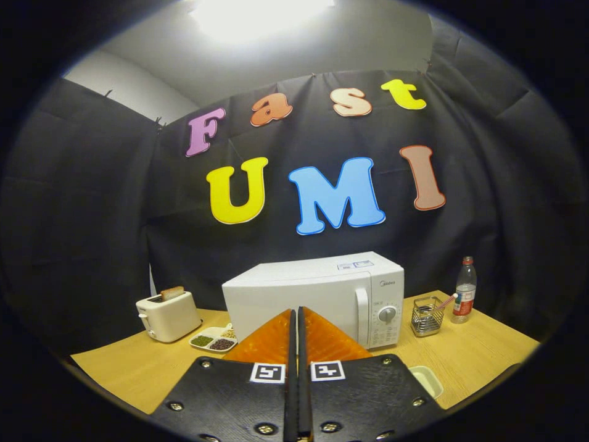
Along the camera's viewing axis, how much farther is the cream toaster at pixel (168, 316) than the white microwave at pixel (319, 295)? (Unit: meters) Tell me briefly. About 0.086m.
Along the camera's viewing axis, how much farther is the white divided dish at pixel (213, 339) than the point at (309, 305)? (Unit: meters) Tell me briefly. About 0.106m.
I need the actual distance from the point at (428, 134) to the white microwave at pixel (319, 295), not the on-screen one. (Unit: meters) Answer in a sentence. My estimate is 0.881m.
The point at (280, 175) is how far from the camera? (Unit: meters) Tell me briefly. About 0.818m from the camera.
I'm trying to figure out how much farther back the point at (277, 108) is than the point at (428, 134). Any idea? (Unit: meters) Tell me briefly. Just about 0.204m.
